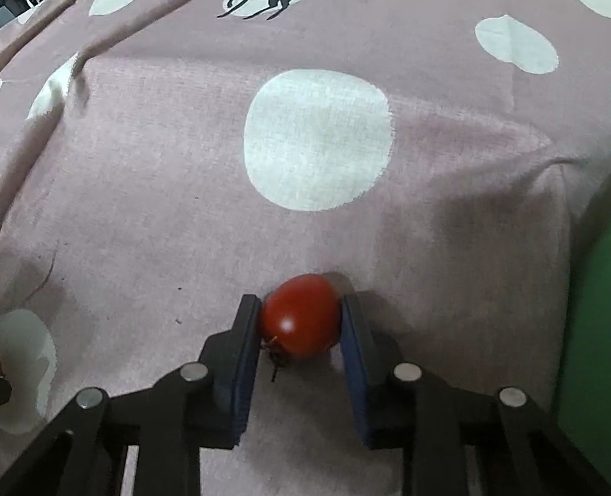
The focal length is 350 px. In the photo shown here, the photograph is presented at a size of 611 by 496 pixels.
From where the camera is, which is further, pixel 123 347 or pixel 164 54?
pixel 164 54

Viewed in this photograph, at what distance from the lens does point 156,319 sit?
0.442 ft

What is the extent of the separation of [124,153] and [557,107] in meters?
0.256

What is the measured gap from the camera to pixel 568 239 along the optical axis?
0.099 m

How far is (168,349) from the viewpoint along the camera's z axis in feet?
0.425

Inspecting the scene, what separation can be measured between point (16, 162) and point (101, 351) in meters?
0.126

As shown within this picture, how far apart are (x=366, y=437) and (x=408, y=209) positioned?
0.322ft

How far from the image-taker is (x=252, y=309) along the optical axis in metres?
0.110

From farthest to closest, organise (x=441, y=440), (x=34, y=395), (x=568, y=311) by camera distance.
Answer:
(x=34, y=395)
(x=568, y=311)
(x=441, y=440)

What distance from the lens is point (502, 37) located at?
185mm

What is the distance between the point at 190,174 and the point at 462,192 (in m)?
0.125

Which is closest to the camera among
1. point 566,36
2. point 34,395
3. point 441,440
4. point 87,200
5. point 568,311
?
point 441,440

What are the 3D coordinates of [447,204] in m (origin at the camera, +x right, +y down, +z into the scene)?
(0.058, -0.017, 0.134)

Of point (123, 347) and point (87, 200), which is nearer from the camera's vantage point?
point (123, 347)

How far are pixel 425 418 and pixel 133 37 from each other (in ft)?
0.882

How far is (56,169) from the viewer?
16.9 cm

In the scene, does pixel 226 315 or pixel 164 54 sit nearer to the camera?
pixel 226 315

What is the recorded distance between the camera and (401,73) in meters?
0.174

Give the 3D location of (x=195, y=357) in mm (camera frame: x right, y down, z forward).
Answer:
(-43, 43, 128)

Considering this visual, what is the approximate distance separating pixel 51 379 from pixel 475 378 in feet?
0.583

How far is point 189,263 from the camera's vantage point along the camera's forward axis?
0.144m

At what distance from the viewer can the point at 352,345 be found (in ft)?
0.311

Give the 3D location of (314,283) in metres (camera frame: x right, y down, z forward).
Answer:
(0.003, 0.012, 0.115)
